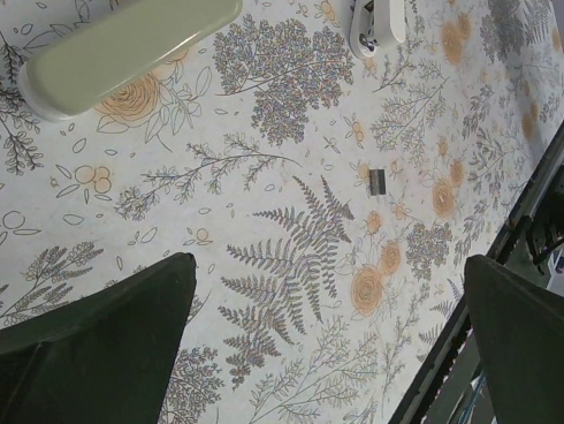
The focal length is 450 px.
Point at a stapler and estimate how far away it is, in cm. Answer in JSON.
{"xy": [379, 23], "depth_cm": 34.7}
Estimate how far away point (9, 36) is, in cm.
19.9
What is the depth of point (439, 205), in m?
0.461
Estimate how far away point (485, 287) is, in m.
0.130
